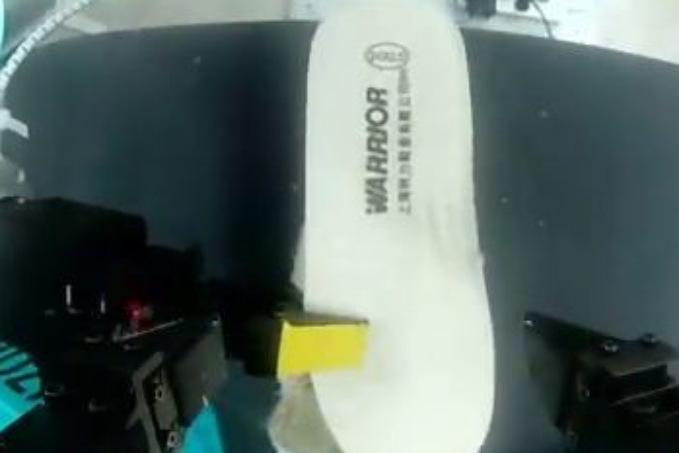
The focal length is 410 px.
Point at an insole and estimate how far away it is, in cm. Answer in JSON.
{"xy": [388, 251], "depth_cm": 16.4}
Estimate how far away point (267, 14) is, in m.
1.09
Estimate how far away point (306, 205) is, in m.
0.16
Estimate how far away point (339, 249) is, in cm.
16.3
